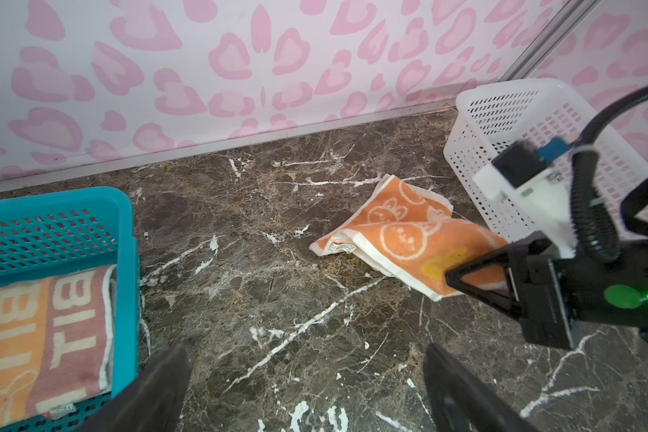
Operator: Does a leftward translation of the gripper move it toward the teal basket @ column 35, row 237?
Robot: yes
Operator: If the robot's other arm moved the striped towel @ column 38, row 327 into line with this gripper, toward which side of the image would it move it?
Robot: right
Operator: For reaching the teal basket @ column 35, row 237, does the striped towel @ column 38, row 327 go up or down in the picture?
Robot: up
